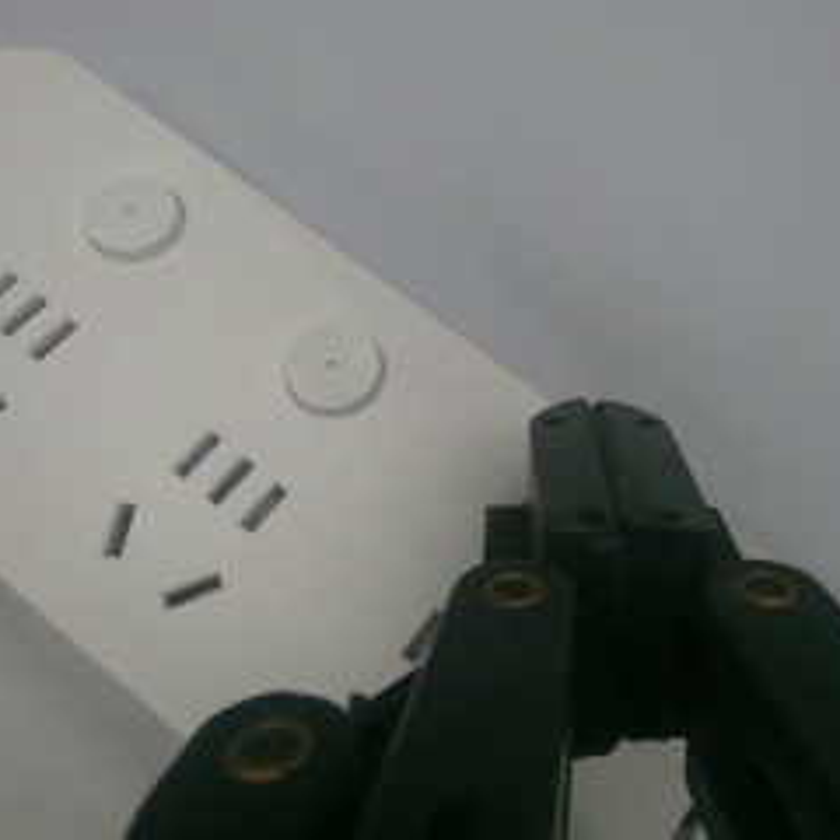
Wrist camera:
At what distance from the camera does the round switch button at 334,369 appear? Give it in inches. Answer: 4.4 in
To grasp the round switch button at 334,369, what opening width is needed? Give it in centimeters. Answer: 1.5 cm
